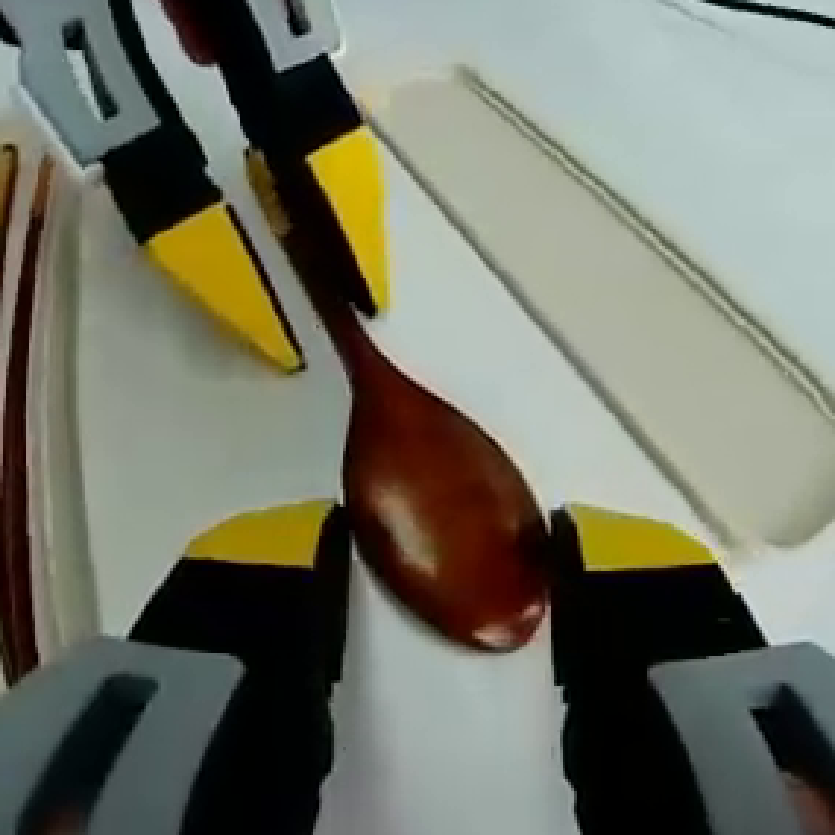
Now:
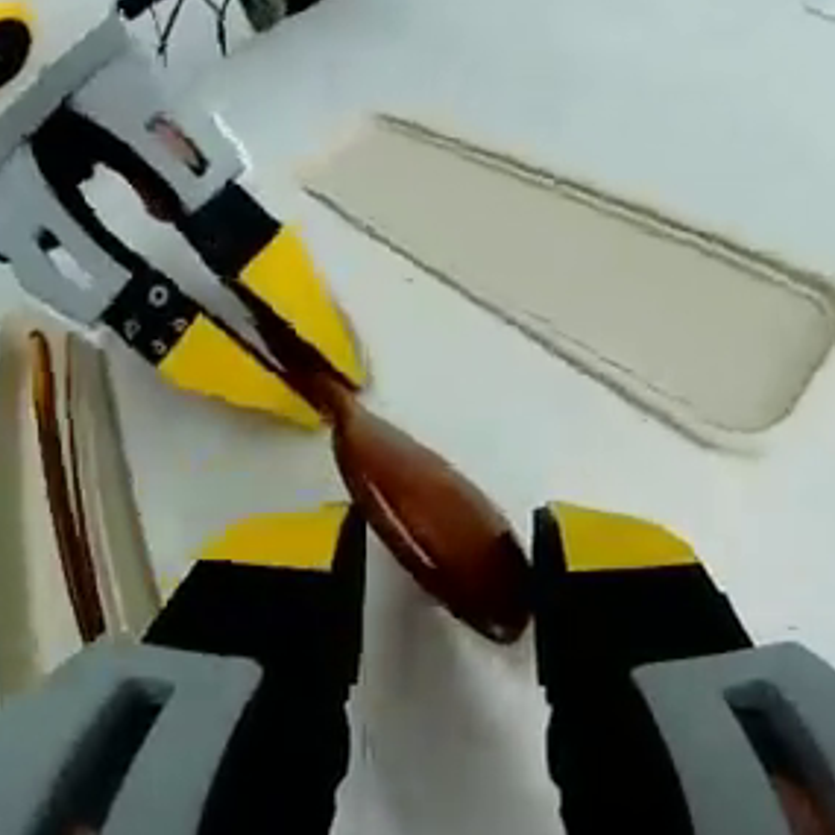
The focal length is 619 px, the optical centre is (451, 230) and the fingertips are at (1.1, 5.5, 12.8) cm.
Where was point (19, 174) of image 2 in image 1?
out of view
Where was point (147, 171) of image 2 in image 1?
[237, 7]
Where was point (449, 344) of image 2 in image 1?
[481, 339]
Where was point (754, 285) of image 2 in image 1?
[793, 397]
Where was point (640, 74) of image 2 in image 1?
[727, 147]
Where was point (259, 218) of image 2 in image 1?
[344, 105]
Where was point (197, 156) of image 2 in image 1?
[298, 14]
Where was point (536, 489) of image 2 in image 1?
[555, 493]
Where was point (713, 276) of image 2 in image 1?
[756, 372]
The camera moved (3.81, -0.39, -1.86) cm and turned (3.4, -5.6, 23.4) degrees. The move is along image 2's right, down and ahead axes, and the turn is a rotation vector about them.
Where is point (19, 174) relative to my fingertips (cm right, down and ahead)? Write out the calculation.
In image 1: out of view, so can't triangulate
Estimated depth ≈ 15.2 cm
Right of the camera ≈ -13.0 cm
Down from the camera ≈ -1.7 cm
Offset = (right, down, depth) - fingertips = (-13.0, -1.7, 15.2) - (1.1, 5.5, 12.8) = (-14.1, -7.2, 2.4) cm
Between the fingers? no
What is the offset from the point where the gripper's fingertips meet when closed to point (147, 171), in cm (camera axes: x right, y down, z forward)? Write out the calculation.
In image 1: (237, 7)
Lens distortion: too large to triangulate
Estimated depth ≈ 17.2 cm
Right of the camera ≈ -9.3 cm
Down from the camera ≈ -1.8 cm
Offset = (right, down, depth) - fingertips = (-9.3, -1.8, 17.2) - (1.1, 5.5, 12.8) = (-10.4, -7.3, 4.4) cm
Between the fingers? no
